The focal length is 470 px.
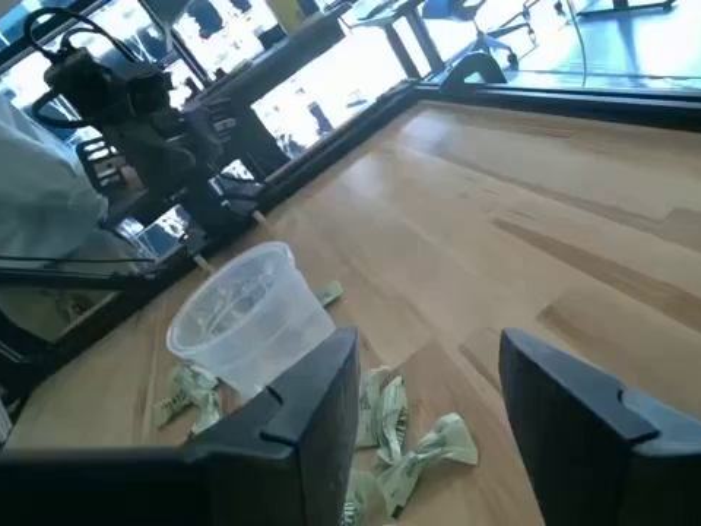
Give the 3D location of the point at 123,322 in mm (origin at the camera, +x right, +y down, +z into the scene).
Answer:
(-333, 87, 721)

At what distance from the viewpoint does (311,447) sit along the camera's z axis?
0.217 feet

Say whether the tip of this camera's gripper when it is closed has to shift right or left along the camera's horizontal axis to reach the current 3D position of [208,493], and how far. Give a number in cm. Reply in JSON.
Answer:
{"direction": "left", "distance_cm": 3.0}

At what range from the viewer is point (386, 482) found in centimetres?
24.9

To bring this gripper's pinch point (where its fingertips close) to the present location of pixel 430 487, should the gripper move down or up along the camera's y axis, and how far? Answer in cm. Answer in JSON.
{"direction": "down", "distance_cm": 9.5}

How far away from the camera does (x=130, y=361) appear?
0.593 metres

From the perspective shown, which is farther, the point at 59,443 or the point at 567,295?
the point at 59,443

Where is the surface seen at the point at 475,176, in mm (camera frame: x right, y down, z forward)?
(122, -84, 454)

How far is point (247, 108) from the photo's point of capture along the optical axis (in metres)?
1.061

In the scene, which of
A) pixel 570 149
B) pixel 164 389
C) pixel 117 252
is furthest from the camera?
pixel 117 252

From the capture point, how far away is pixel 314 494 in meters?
0.069

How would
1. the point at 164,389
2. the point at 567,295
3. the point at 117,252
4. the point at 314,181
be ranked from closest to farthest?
the point at 567,295 → the point at 164,389 → the point at 314,181 → the point at 117,252

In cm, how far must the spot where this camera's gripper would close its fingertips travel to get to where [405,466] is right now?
15.7

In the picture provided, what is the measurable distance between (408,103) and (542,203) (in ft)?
1.420

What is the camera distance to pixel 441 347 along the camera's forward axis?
12.11 inches

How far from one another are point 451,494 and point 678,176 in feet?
0.814

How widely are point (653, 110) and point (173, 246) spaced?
2.215 feet

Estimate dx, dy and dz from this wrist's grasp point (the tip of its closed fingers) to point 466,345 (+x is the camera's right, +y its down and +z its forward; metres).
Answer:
(0.055, 0.033, 0.188)

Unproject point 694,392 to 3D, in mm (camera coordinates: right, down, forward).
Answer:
(151, 57, 196)

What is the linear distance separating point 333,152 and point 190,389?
42.8cm

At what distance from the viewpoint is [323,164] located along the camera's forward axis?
0.734 meters

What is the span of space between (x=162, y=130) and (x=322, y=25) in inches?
26.76

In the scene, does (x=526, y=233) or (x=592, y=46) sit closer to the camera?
(x=526, y=233)

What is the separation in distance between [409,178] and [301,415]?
0.488 m

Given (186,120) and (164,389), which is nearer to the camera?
(164,389)

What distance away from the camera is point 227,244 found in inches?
28.38

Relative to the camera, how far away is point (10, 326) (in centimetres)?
70.2
